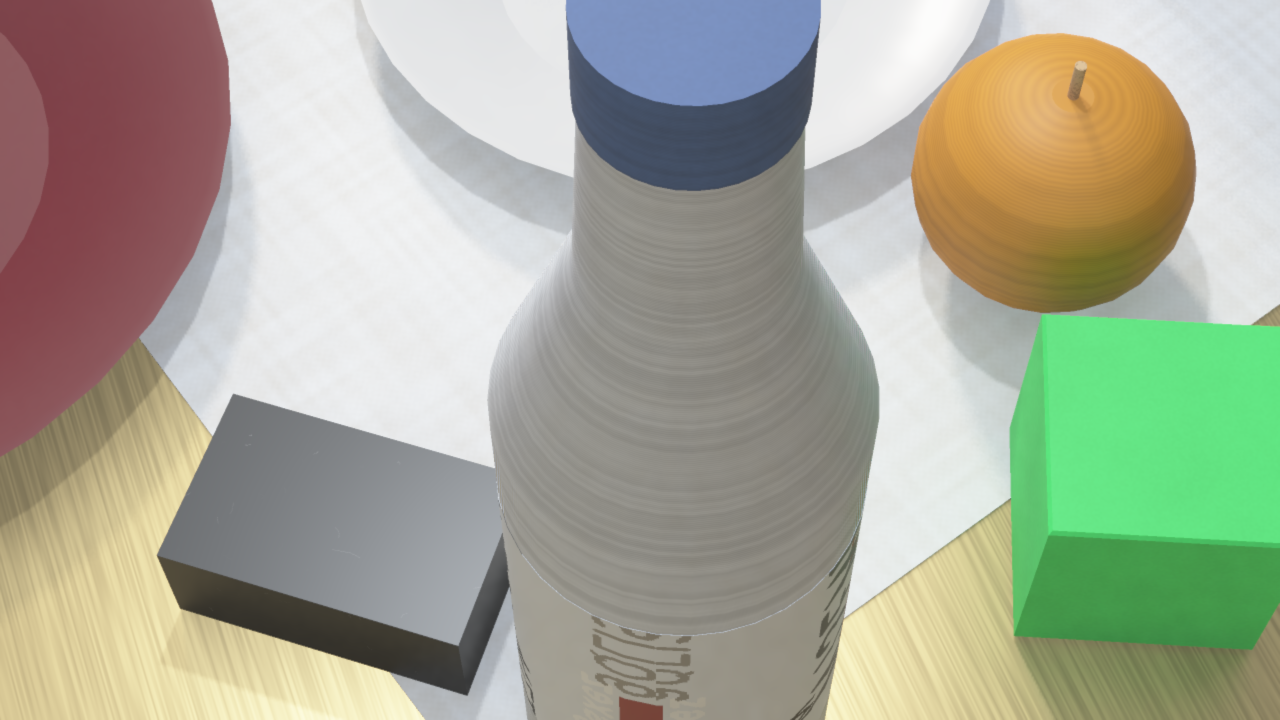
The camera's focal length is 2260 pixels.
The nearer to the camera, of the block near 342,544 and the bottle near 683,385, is the bottle.
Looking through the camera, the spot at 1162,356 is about 45.0 cm away.
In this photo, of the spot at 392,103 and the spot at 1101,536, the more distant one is the spot at 392,103.
